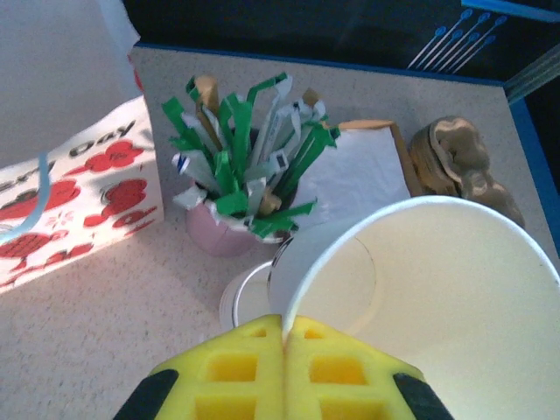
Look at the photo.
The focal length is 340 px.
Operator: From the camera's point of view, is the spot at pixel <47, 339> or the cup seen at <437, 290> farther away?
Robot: That would be the spot at pixel <47, 339>.
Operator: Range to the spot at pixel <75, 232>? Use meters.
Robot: Somewhere near 0.312 meters.
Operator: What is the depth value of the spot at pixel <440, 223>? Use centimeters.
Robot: The camera is 10.9 centimeters from the spot at pixel <440, 223>.
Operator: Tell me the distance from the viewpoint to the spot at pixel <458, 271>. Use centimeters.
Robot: It's 12.2 centimeters away.
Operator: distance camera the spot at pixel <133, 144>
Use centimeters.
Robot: Its depth is about 23.8 centimeters.
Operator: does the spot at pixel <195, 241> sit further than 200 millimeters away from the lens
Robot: Yep
